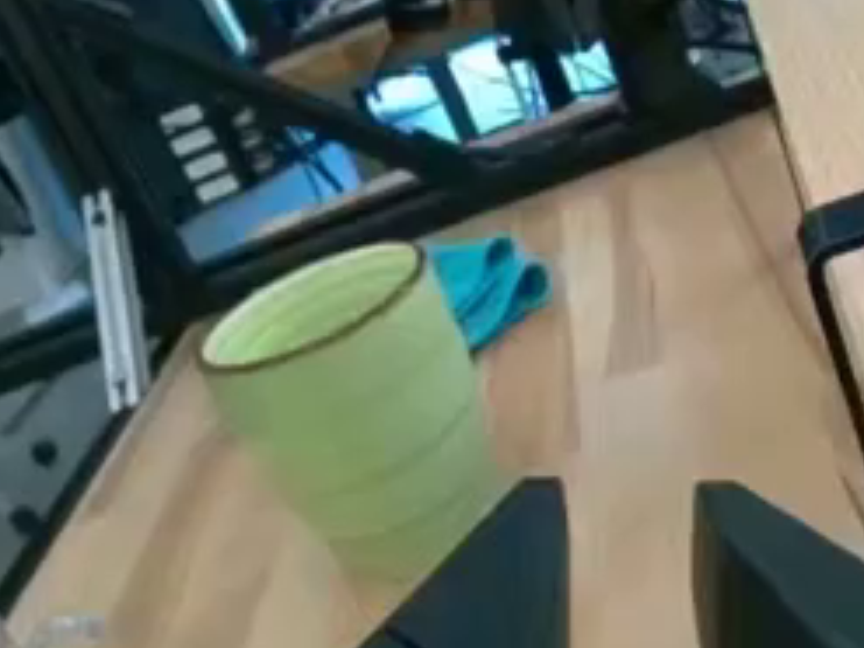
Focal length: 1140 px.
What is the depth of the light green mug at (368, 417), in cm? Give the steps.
Physical size ≈ 8.0 cm
Edges: (263, 466), (473, 370)
Size in the image = √((473 - 263)² + (466 - 370)²) = 231 px
Depth = focal length × physical size / size in the image = 1140 × 8.0 / 231 = 39.5 cm
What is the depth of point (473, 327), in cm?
57.8
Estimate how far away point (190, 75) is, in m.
0.75
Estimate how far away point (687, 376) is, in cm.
47.2
